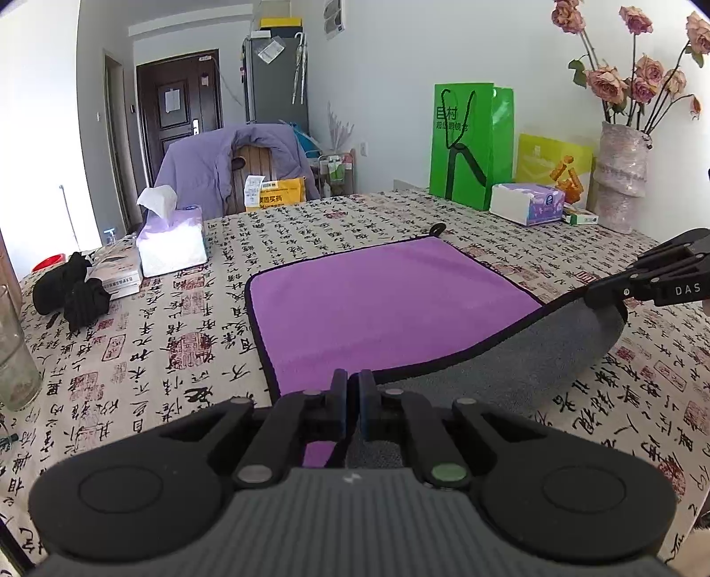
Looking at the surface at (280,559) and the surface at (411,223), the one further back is the surface at (411,223).
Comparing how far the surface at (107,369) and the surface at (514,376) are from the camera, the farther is the surface at (107,369).
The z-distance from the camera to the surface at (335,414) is 9.3cm.
